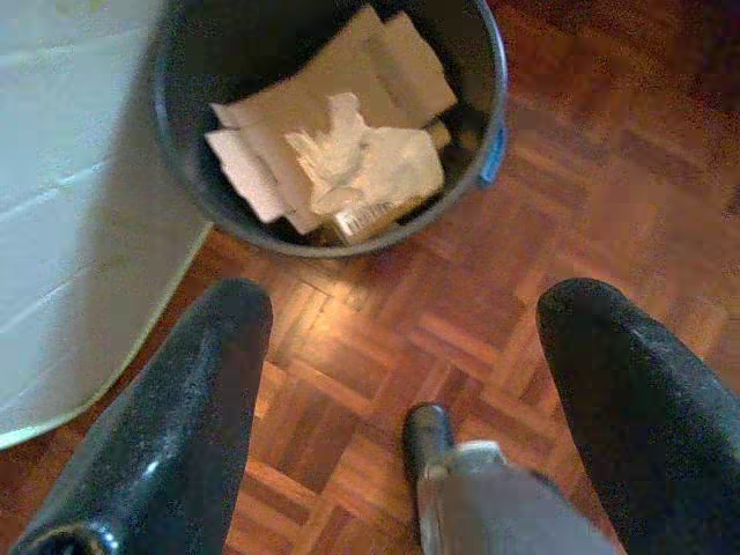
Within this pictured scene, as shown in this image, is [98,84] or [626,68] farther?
[626,68]

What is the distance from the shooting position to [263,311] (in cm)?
9.6

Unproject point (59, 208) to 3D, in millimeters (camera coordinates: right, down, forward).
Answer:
(-280, -63, 418)

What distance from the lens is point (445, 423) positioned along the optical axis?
614 millimetres

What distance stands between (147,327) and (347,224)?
0.369 meters

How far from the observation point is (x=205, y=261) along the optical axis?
0.689 m

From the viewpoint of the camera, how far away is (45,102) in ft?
1.159

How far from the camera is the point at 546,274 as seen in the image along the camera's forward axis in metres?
0.650

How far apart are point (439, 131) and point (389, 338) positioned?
0.290 meters

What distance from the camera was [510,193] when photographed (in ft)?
2.175

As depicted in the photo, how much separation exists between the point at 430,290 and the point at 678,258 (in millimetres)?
347

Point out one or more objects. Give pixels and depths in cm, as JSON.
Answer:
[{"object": "black bin", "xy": [186, 174], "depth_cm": 42.3}]

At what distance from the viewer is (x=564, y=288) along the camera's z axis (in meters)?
0.097

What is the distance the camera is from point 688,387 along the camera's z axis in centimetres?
6.4

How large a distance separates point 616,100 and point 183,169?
601 millimetres

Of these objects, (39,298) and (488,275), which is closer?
(39,298)

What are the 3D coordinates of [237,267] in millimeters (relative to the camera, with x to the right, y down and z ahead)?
(-195, -17, 685)

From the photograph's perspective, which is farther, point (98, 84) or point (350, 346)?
point (350, 346)
